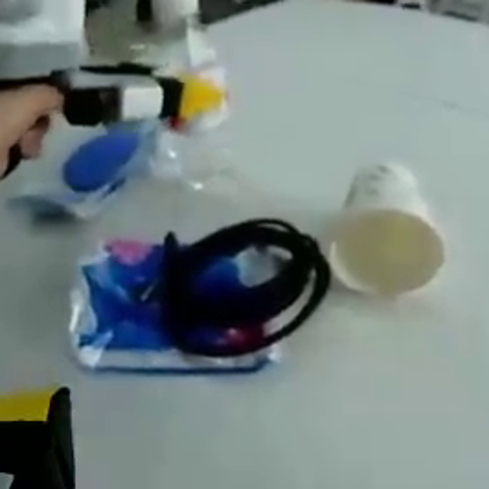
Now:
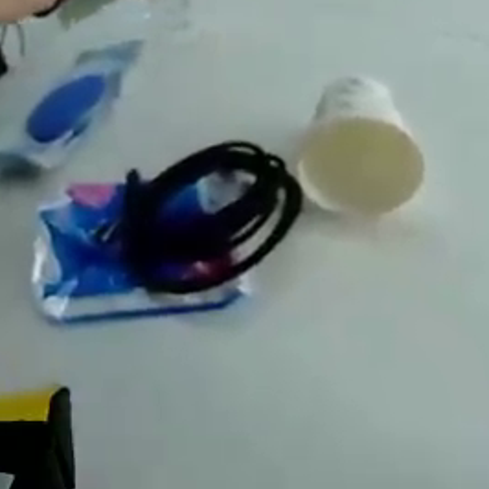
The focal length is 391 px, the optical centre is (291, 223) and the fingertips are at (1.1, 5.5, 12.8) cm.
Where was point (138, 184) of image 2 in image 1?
[176, 248]
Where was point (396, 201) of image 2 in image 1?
[418, 282]
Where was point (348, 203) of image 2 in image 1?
[374, 284]
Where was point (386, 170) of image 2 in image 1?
[410, 257]
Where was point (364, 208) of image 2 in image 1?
[389, 289]
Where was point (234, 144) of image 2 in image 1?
[269, 221]
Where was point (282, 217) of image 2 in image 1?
[312, 294]
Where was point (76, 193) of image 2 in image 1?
[114, 249]
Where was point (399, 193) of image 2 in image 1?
[421, 276]
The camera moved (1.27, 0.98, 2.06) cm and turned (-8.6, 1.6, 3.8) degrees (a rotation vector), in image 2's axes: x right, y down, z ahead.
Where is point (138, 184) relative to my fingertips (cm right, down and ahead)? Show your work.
In image 1: (176, 248)
Lens distortion: too large to triangulate
Estimated depth ~ 24.0 cm
Right of the camera ~ -10.0 cm
Down from the camera ~ -2.5 cm
From the fingertips = (right, down, depth) - fingertips = (-10.0, -2.5, 24.0) - (1.1, 5.5, 12.8) = (-11.1, -8.0, 11.2) cm
Is that point where the fingertips would close? no
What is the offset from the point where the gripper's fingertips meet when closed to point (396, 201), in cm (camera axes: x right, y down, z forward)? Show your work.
In image 1: (418, 282)
Lens distortion: too large to triangulate
Estimated depth ~ 22.3 cm
Right of the camera = (x - centre x) * depth / focal length = (396 - 291) * 22.3 / 391 = 6.0 cm
Down from the camera = (y - centre y) * depth / focal length = (201 - 223) * 22.3 / 391 = -1.3 cm
From the fingertips = (right, down, depth) - fingertips = (6.0, -1.3, 22.3) - (1.1, 5.5, 12.8) = (4.9, -6.8, 9.5) cm
Is that point where the fingertips would close? no
